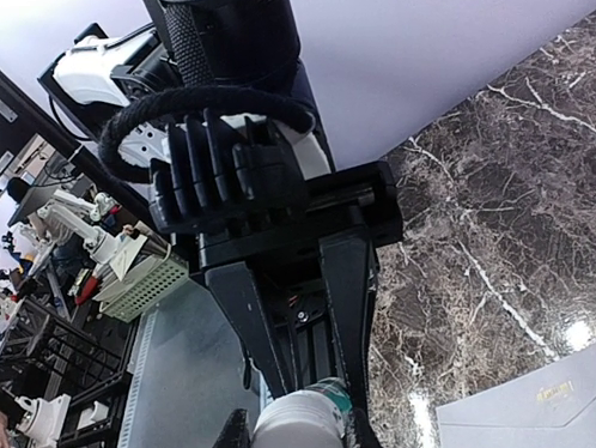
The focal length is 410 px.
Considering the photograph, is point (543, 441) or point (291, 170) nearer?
point (291, 170)

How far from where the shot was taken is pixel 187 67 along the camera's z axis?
18.1 centimetres

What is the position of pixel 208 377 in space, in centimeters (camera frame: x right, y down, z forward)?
(-14.0, 24.2, 60.5)

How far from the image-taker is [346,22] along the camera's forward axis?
22.98 inches

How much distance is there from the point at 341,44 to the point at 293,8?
0.095m

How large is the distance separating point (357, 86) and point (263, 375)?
0.580m

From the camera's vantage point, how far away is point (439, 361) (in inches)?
14.86

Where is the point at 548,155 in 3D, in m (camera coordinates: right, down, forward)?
(0.306, -0.083, 0.433)

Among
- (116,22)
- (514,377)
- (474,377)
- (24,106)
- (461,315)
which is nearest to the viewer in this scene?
(514,377)

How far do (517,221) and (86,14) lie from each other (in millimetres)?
690

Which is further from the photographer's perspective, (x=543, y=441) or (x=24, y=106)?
(x=24, y=106)

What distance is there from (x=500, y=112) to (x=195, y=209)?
577 millimetres

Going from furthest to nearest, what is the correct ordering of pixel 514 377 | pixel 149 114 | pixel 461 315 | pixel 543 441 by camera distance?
1. pixel 461 315
2. pixel 514 377
3. pixel 543 441
4. pixel 149 114

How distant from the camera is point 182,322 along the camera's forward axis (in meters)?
0.775

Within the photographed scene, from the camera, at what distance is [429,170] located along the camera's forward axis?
0.576 metres

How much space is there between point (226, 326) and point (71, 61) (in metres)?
0.471

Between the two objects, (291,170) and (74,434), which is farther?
(74,434)

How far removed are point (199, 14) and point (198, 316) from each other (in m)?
0.669

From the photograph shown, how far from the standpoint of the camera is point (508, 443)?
27.8 cm

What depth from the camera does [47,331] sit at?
2.337 m

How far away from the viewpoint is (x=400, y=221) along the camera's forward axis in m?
0.179

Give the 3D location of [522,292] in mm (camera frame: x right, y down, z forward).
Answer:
(221, 68, 360)

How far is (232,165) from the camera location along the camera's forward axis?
0.089m
